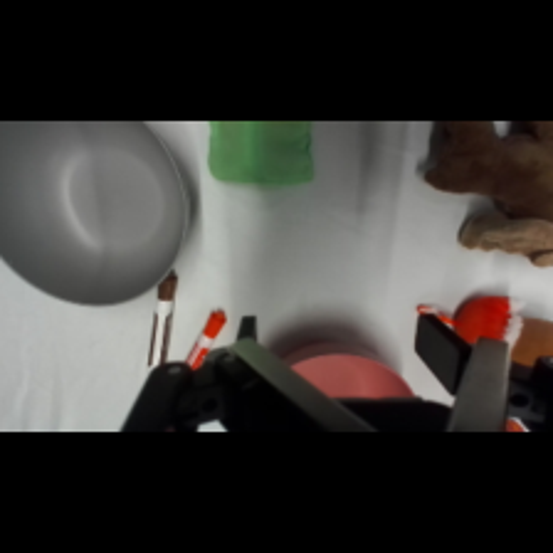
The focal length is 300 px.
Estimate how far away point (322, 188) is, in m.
0.295
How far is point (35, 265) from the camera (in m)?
0.272
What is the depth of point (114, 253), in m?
0.312
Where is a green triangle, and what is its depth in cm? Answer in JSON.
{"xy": [260, 151], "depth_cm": 24.5}
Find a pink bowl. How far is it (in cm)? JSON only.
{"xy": [339, 369], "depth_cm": 35.0}
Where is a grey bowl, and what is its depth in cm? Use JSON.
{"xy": [87, 211], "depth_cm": 30.1}
